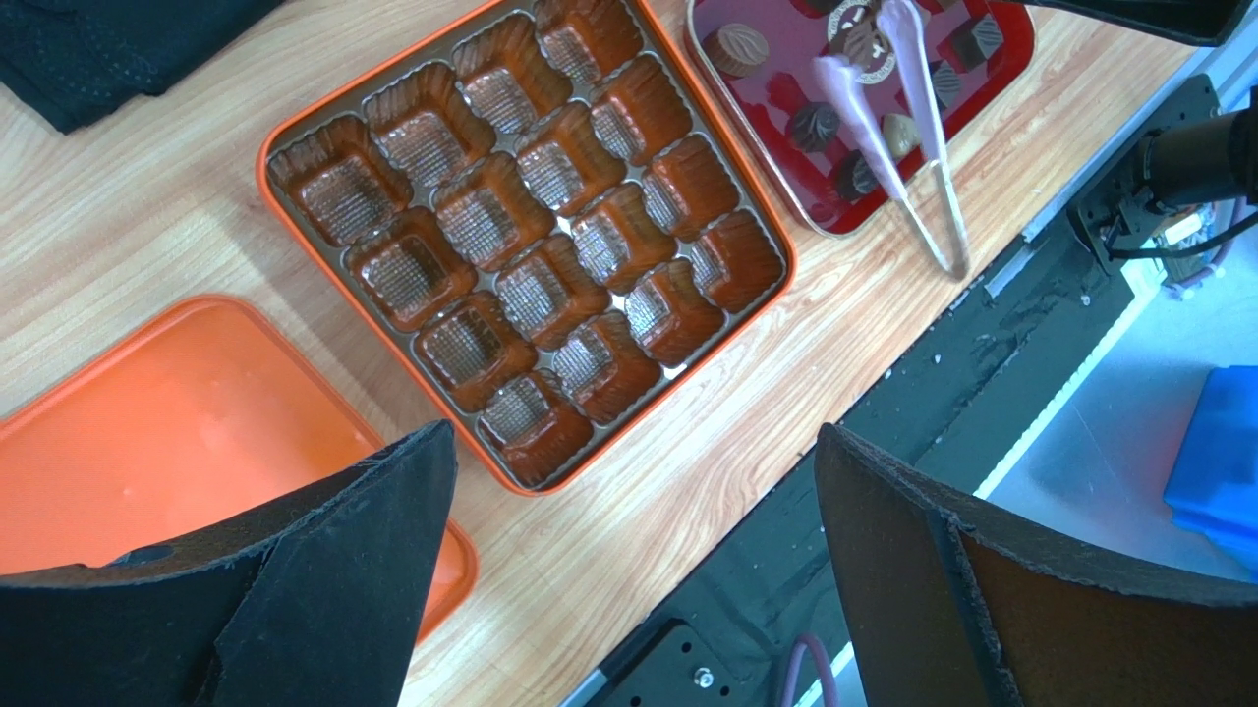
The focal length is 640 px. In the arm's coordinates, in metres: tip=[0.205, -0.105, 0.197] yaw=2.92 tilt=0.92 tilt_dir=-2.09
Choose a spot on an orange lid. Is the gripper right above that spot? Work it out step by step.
Orange lid: at (199, 423)
Going straight down, the gripper lands at: (516, 397)
Gap right in the image ≈ -0.133 m
Gap up in the image ≈ -0.011 m
Image right, in the arm's axes = (cos(yaw), sin(yaw)) = (cos(2.92), sin(2.92)) = (-0.976, 0.220)
Image up, in the arm's axes = (-sin(yaw), cos(yaw)) = (-0.220, -0.976)
Move = gap right · image right + gap up · image up = -0.133 · (-0.976, 0.220) + (-0.011) · (-0.220, -0.976) = (0.132, -0.019) m
New position = tip + move = (0.205, -0.105) + (0.132, -0.019) = (0.337, -0.124) m
Length of the move = √(0.132² + (-0.019)²) = 0.133 m
Lined up (within 0.02 m)? 0.133 ≥ 0.02, so no
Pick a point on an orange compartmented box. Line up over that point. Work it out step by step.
Orange compartmented box: at (513, 190)
Going straight down, the gripper lands at: (516, 397)
Gap right in the image ≈ 0.000 m
Gap up in the image ≈ 0.096 m
Image right, in the arm's axes = (cos(yaw), sin(yaw)) = (cos(2.92), sin(2.92)) = (-0.976, 0.220)
Image up, in the arm's axes = (-sin(yaw), cos(yaw)) = (-0.220, -0.976)
Move = gap right · image right + gap up · image up = 0.000 · (-0.976, 0.220) + 0.096 · (-0.220, -0.976) = (-0.021, -0.094) m
New position = tip + move = (0.205, -0.105) + (-0.021, -0.094) = (0.184, -0.199) m
Length of the move = √((-0.021)² + (-0.094)²) = 0.096 m
Lined up before moving (within 0.02 m)? 0.096 ≥ 0.02, so no
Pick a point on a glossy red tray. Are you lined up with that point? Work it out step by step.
Glossy red tray: at (762, 96)
Going straight down, the gripper lands at: (516, 397)
Gap right in the image ≈ 0.150 m
Gap up in the image ≈ 0.173 m
Image right, in the arm's axes = (cos(yaw), sin(yaw)) = (cos(2.92), sin(2.92)) = (-0.976, 0.220)
Image up, in the arm's axes = (-sin(yaw), cos(yaw)) = (-0.220, -0.976)
Move = gap right · image right + gap up · image up = 0.150 · (-0.976, 0.220) + 0.173 · (-0.220, -0.976) = (-0.184, -0.136) m
New position = tip + move = (0.205, -0.105) + (-0.184, -0.136) = (0.021, -0.241) m
Length of the move = √((-0.184)² + (-0.136)²) = 0.229 m
Lined up (within 0.02 m)? 0.229 ≥ 0.02, so no
